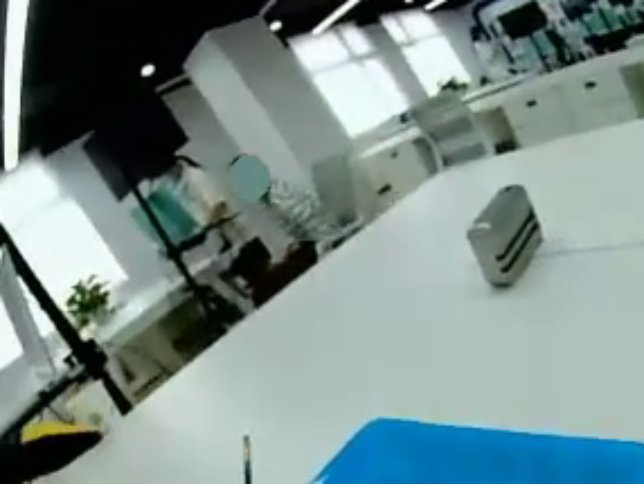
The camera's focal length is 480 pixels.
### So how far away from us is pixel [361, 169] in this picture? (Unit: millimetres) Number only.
3634

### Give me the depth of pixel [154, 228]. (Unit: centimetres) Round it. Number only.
191

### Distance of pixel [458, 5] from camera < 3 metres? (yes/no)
no

